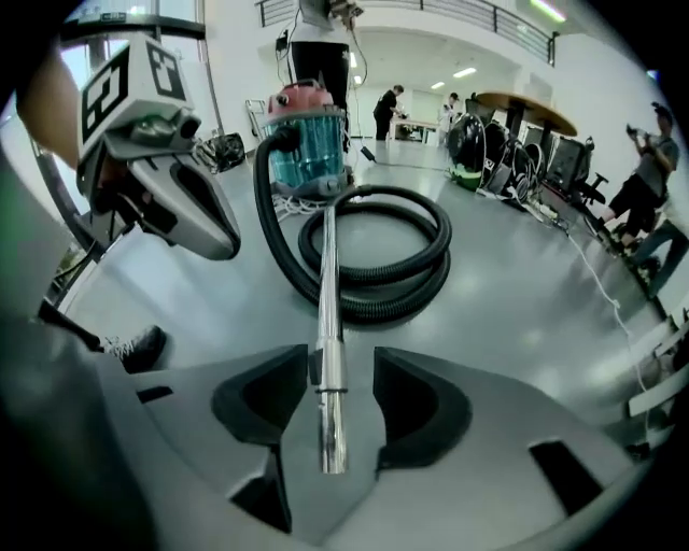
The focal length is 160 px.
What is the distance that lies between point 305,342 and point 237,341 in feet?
0.468

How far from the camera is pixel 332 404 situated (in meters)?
0.136

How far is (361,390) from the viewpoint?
8.61 inches

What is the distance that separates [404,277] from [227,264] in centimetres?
48.9

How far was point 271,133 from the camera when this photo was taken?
0.434m

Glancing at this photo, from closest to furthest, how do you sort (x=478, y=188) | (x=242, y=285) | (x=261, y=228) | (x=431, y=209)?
(x=242, y=285)
(x=431, y=209)
(x=261, y=228)
(x=478, y=188)

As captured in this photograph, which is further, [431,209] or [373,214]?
[373,214]

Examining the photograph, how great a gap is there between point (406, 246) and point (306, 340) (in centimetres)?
35.2

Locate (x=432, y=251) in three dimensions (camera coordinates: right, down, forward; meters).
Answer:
(0.200, -0.038, 0.323)

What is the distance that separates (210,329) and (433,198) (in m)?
0.939

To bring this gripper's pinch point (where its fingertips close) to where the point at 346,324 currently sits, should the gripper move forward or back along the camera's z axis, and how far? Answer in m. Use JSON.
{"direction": "forward", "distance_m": 0.190}

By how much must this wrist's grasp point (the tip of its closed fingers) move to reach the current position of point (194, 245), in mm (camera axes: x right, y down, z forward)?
(-108, -71, -4)

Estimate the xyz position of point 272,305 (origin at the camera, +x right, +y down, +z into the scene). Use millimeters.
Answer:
(-145, 79, 336)

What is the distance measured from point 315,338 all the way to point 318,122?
62.9cm

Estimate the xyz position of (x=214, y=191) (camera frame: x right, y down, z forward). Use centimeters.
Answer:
(-12.9, -8.0, 13.4)

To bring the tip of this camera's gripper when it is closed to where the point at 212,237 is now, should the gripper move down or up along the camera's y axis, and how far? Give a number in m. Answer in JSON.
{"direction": "up", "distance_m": 0.078}

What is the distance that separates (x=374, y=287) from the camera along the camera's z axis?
0.347 metres

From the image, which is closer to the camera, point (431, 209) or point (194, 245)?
point (194, 245)

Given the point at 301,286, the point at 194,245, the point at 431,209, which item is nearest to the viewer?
the point at 194,245

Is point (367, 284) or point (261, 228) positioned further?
point (261, 228)

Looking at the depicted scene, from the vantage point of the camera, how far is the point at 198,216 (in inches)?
3.91

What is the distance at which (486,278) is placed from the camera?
13.40 inches

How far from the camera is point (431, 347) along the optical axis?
252 mm

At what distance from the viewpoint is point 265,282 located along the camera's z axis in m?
0.382

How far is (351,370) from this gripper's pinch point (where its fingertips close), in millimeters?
178

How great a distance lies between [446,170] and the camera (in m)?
0.973

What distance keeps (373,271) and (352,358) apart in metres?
0.165
